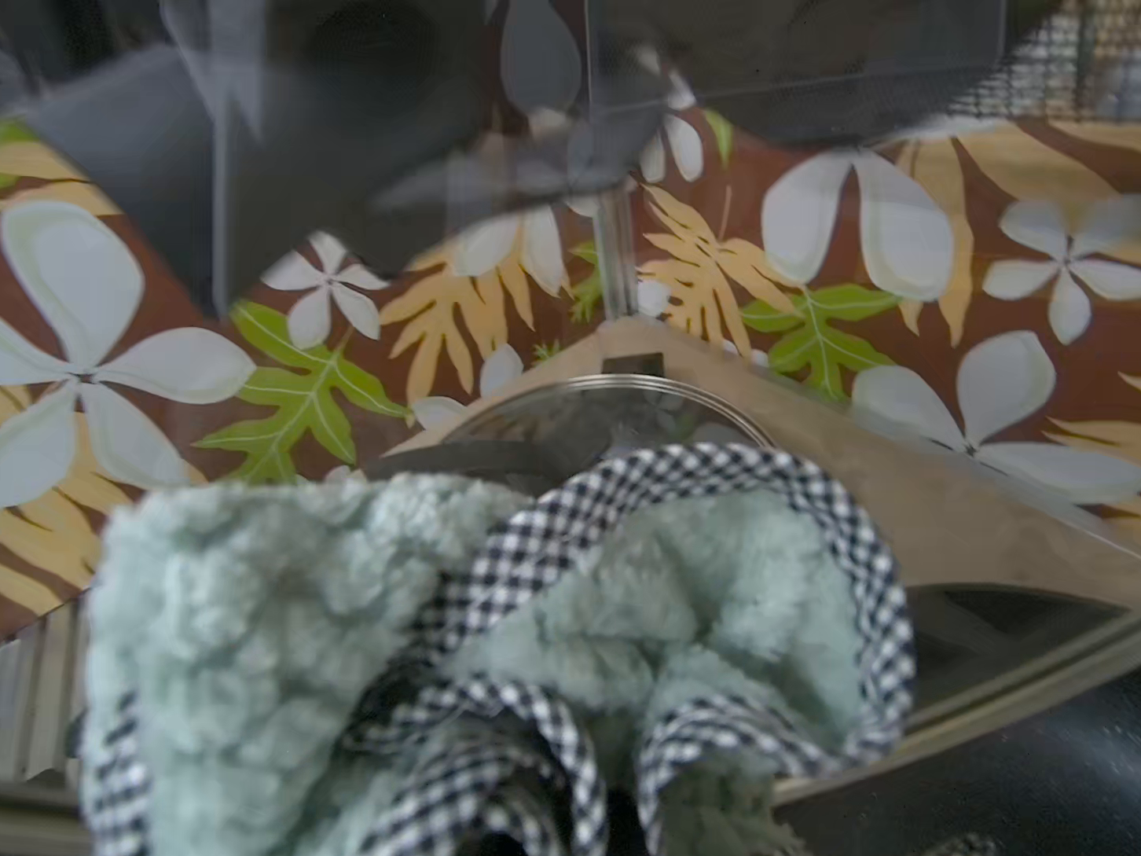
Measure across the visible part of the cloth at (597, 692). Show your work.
Real span ≈ 9.3 cm
Endpoints: (89, 695), (909, 691)
Span in pixels = √((909 − 89)² + (695 − 691)²) = 820 px
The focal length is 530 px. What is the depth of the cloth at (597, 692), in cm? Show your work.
Depth = focal length × real span / span in pixels = 530 × 9.3 / 820 = 6.0 cm
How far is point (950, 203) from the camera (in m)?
0.407
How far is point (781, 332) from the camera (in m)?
0.602
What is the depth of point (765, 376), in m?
0.618
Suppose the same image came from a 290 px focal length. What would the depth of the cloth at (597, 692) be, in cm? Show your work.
Depth = focal length × real span / span in pixels = 290 × 9.3 / 820 = 3.3 cm
